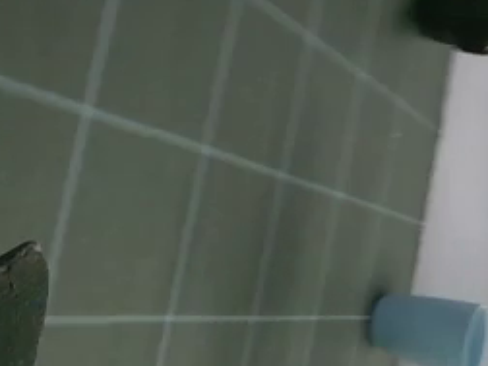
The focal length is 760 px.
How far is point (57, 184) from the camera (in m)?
0.380
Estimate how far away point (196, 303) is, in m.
0.500
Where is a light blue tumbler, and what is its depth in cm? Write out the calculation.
Position in the image: (434, 334)
Endpoints: (372, 312), (485, 347)
Size in pixels = √((485 − 372)² + (347 − 312)²) = 118 px
Real size ≈ 11.6 cm
Distance from the camera = focal length × real size / size in pixels = 760 × 11.6 / 118 = 74.7 cm
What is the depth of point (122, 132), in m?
0.417
